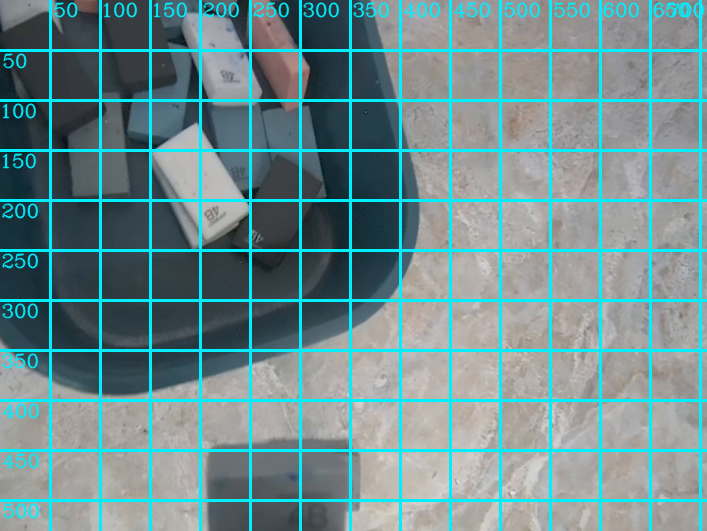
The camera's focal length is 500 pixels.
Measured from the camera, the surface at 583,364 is 30.6 centimeters away.
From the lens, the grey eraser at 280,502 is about 8.3 centimeters away.
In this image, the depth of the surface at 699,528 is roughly 32.0 centimeters.
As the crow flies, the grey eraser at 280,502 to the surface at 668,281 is 32.5 centimeters.
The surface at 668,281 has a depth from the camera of 33.7 centimeters.
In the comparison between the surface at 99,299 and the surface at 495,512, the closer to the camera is the surface at 99,299.
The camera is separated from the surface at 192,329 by 22.2 centimeters.
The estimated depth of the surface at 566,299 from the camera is 30.8 centimeters.
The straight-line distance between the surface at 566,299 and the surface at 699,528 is 14.9 centimeters.
